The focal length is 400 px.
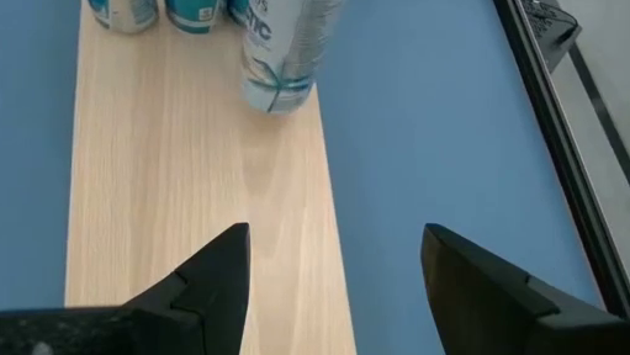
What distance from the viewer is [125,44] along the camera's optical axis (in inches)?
12.84

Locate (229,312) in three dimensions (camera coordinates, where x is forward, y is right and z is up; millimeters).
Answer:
(81, -17, -27)

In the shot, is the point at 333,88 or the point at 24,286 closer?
the point at 24,286

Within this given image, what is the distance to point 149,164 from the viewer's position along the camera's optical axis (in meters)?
0.30

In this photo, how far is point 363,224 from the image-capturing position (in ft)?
1.22

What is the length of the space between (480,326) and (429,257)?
2.3cm

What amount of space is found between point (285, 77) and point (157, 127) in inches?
4.46

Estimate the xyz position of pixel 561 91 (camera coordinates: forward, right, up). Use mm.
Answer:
(1687, 1024, 357)

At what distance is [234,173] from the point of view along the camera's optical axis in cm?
31.5

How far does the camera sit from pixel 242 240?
0.300 feet

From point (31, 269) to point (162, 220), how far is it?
10.5 centimetres

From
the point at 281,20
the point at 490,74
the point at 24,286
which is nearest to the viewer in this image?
the point at 281,20

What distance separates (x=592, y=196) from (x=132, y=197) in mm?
455

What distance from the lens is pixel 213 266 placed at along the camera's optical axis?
77 millimetres

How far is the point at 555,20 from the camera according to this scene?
925 mm

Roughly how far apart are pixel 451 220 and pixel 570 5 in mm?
2025

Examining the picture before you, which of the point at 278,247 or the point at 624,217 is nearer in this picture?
the point at 278,247

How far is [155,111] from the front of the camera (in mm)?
315

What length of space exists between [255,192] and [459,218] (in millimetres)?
209

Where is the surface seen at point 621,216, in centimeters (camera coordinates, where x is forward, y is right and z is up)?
(153.8, 115.9, -14.6)

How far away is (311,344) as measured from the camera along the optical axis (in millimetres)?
288

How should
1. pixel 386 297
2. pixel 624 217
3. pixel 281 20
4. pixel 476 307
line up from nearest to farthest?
pixel 476 307 → pixel 281 20 → pixel 386 297 → pixel 624 217

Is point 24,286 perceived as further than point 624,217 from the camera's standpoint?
No
